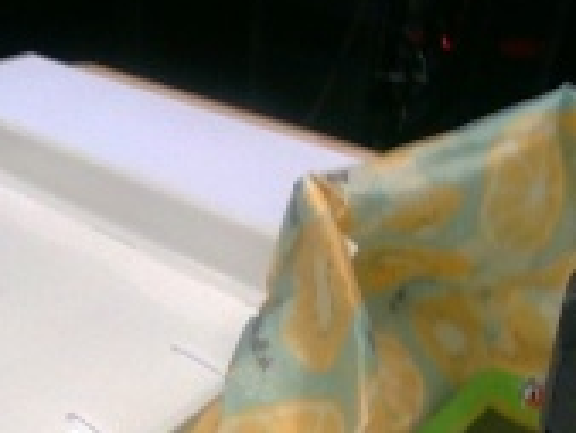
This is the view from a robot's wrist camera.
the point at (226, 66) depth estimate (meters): 1.72
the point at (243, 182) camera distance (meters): 0.52
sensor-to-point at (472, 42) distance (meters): 2.30
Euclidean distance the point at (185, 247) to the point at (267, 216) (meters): 0.08
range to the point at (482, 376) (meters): 0.30
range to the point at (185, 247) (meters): 0.41
